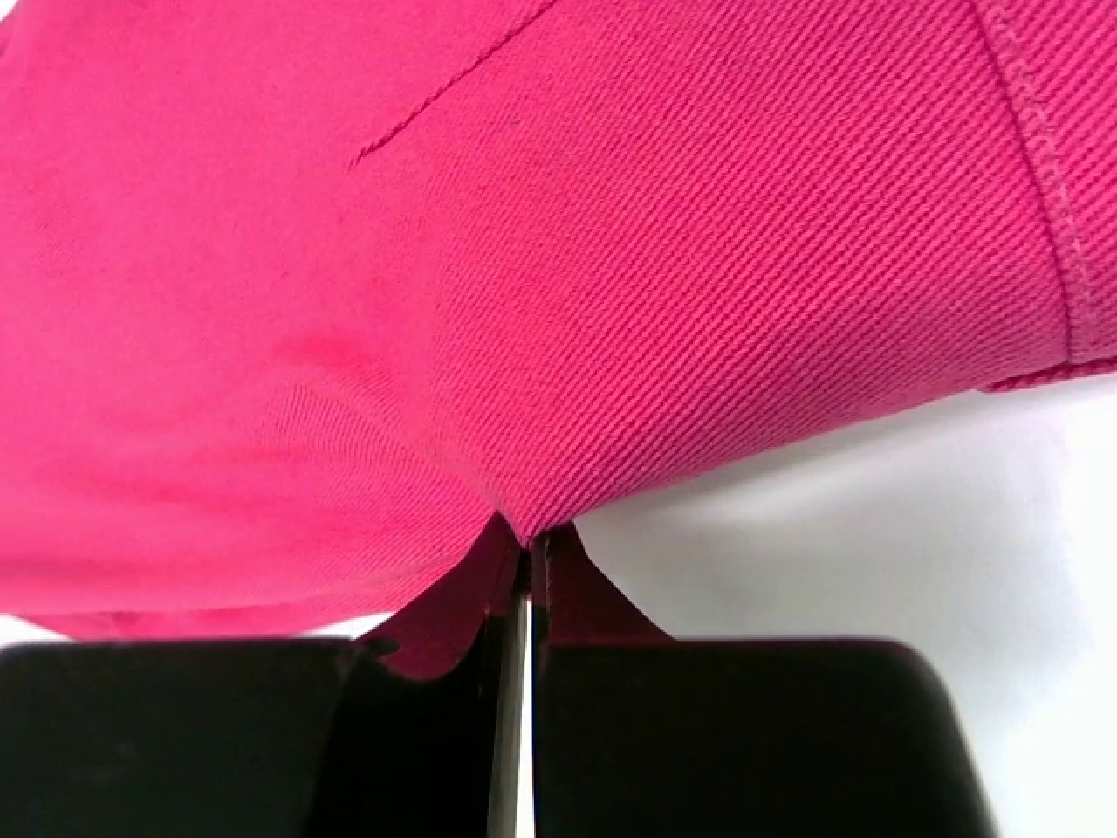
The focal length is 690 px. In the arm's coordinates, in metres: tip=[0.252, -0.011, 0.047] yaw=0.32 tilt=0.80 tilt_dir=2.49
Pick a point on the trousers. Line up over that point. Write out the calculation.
Trousers: pixel (524, 262)
Going straight down, the gripper lands at: (537, 513)
Gap right in the picture ≈ 0.004 m
Gap up in the picture ≈ 0.053 m
Picture right, in the arm's axes = (cos(yaw), sin(yaw)) = (cos(0.32), sin(0.32)) = (0.949, 0.315)
Picture up, in the arm's axes = (-sin(yaw), cos(yaw)) = (-0.315, 0.949)
Move = gap right · picture right + gap up · picture up = 0.004 · (0.949, 0.315) + 0.053 · (-0.315, 0.949) = (-0.013, 0.052) m
Goal = tip + move = (0.252, -0.011) + (-0.013, 0.052) = (0.239, 0.041) m
Distance to move = √((-0.013)² + 0.052²) = 0.054 m
Lined up to begin with (within 0.02 m)? 0.054 ≥ 0.02, so no
